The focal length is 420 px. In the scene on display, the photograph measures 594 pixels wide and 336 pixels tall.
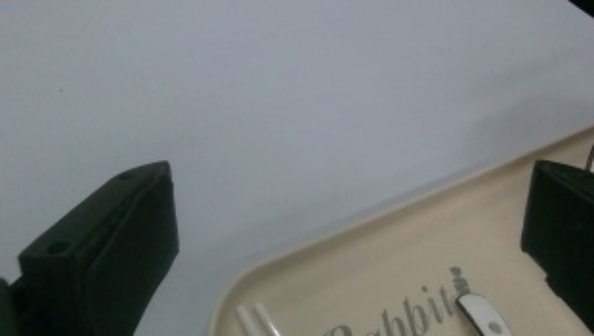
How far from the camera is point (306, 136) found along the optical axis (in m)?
0.25

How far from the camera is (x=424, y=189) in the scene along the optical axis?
0.25 metres

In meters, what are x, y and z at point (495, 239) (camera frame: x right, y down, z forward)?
(0.112, 0.040, 0.231)

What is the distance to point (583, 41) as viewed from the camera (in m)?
0.45

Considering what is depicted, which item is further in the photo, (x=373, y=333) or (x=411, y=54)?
(x=411, y=54)

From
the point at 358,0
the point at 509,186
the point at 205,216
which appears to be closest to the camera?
the point at 205,216

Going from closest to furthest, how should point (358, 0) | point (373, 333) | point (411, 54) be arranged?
point (373, 333) → point (411, 54) → point (358, 0)

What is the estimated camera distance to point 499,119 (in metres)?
0.31

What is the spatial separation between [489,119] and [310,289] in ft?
0.68

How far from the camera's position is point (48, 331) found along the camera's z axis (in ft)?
0.20

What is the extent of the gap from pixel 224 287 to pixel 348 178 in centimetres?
10.0

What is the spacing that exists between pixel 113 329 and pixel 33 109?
0.628 ft

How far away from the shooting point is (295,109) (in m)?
0.26

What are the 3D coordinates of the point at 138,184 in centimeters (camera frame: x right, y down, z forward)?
(-3.0, 0.3, 8.0)

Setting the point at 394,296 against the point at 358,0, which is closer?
the point at 394,296

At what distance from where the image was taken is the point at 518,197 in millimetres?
257

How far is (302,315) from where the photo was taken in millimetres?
178

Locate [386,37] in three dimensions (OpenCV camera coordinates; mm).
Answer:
(77, -112, 350)

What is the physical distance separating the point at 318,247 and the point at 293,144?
0.240 ft

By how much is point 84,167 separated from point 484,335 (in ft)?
0.66

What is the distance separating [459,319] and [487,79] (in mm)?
229

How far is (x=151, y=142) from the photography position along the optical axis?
221mm
